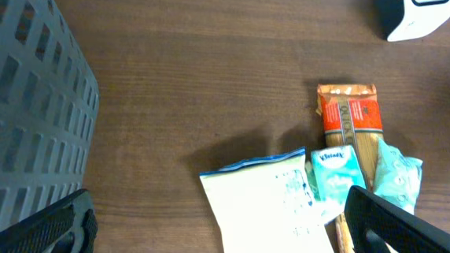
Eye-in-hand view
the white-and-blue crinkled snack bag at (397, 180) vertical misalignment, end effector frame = down by 5.5in
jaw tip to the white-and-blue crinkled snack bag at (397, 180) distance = 12.2in
